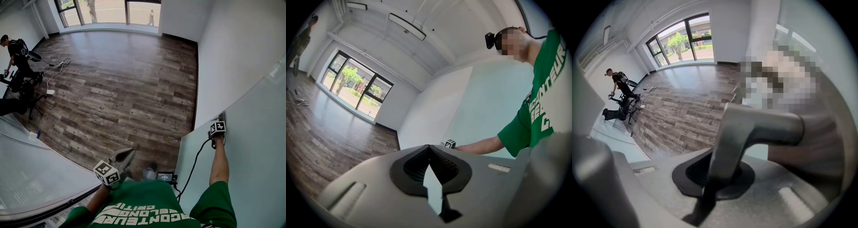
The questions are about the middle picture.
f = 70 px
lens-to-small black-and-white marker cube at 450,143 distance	0.50 m
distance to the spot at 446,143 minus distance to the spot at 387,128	-1.99 m
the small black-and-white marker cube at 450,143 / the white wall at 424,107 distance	1.31 m
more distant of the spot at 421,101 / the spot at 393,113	The spot at 393,113
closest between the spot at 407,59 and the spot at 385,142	The spot at 385,142
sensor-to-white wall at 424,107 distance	1.71 m
